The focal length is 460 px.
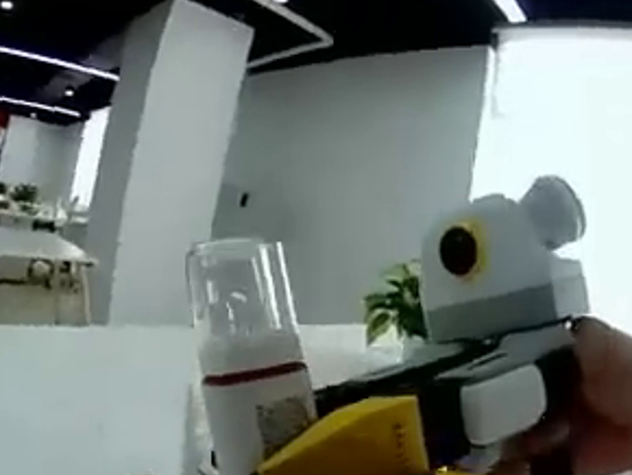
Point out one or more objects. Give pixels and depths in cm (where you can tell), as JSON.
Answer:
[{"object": "bright window", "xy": [613, 177]}, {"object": "white pillar", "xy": [160, 155], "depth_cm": 279.9}]

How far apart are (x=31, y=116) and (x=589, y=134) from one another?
6148 millimetres

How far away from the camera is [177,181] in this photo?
291.9cm

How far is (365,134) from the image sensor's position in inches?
126.69

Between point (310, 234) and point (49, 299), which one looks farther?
point (49, 299)

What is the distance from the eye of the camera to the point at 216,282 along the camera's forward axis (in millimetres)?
134

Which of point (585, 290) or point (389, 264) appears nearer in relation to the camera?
point (585, 290)

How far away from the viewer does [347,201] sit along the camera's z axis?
3.223 metres

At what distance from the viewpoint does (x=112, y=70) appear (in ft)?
14.933

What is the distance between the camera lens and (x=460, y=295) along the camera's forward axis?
0.200m

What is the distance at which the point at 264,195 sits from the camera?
373.7cm

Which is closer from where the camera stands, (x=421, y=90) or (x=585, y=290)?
(x=585, y=290)

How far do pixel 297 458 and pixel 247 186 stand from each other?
3.855 metres

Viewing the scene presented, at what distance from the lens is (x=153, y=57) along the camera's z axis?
2694 millimetres

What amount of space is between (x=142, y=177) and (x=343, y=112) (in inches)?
60.85

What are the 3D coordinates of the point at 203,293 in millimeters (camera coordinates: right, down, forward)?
(-33, 16, 134)

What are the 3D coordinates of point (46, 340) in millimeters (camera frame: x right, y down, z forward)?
(-622, 232, 916)

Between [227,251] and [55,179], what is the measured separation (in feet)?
20.568
